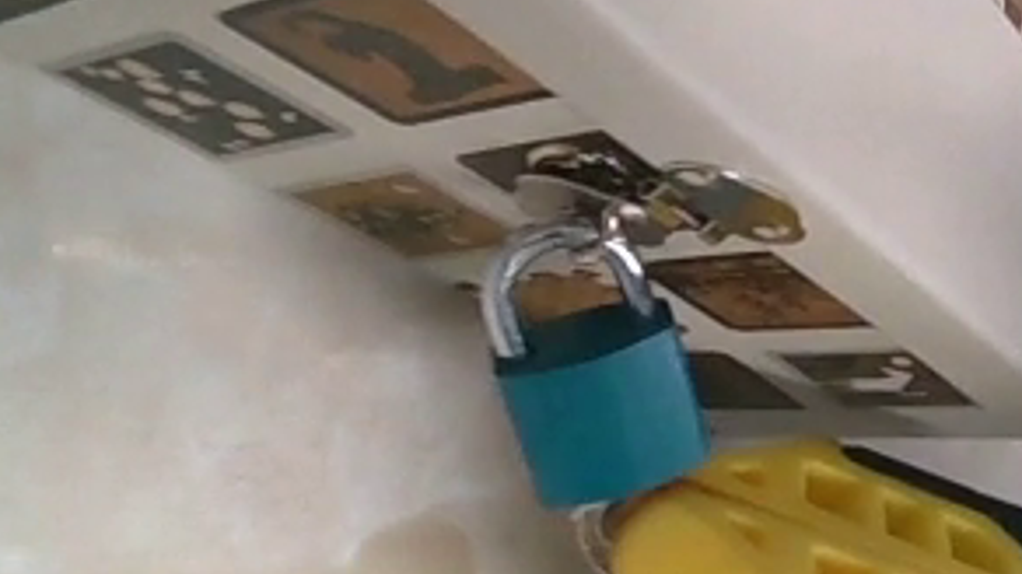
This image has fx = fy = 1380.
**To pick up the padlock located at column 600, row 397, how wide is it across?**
2.4 centimetres

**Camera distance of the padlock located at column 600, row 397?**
17.7 centimetres

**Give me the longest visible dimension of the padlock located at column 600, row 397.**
3.8 centimetres

